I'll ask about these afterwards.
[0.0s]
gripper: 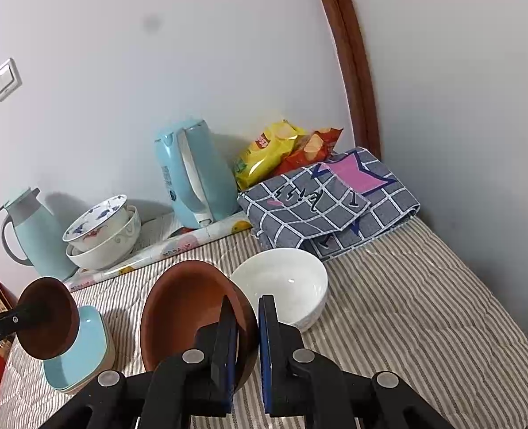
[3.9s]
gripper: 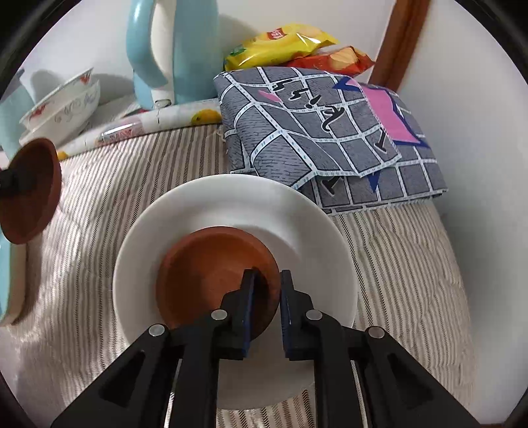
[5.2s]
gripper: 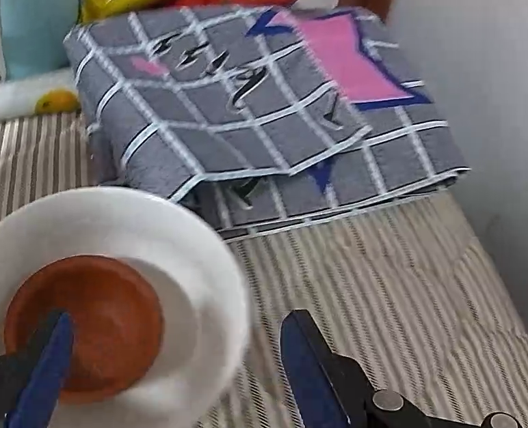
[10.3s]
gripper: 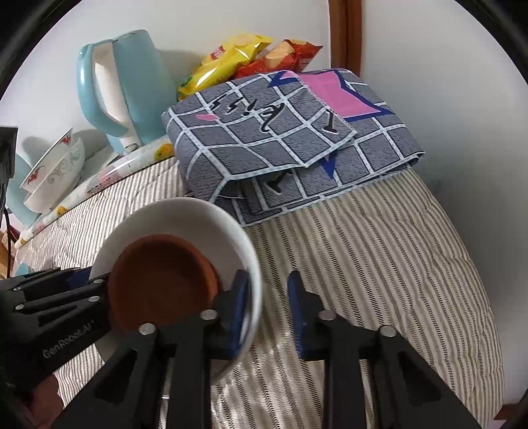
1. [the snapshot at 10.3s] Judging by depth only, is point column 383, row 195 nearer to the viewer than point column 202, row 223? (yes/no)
no
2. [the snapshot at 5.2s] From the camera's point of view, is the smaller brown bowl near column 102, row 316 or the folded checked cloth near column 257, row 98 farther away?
the folded checked cloth
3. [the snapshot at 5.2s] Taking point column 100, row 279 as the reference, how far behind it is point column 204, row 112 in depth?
0.087 m.
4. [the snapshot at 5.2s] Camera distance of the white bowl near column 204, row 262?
I'd estimate 0.180 m.
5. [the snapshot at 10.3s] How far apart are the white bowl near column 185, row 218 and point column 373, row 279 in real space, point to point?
Best guess: 0.147 m.
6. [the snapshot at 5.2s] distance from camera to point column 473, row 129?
Approximately 0.426 m.
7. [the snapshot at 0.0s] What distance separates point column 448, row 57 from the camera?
The depth is 0.317 m.
